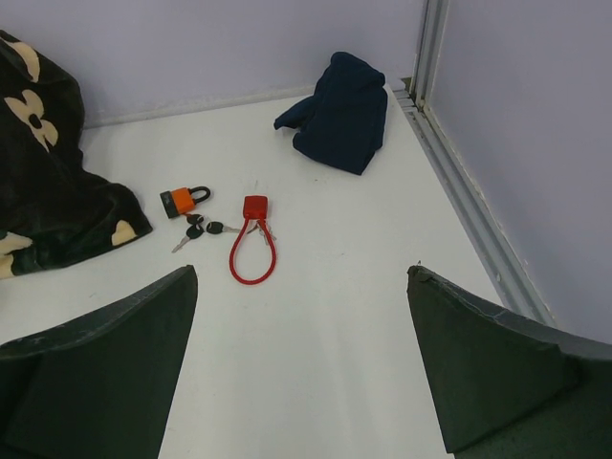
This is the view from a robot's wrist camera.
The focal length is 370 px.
Need the camera-distance difference: the spot at [94, 154] minus the spot at [119, 231].
13.8cm
please estimate depth for the spot at [34, 272]
50.9cm
Distance from camera: which is greater, the spot at [380, 406] or the spot at [184, 97]?
the spot at [184, 97]
Work out how far the spot at [399, 407] is from the camera's viewpoint.
37.2cm
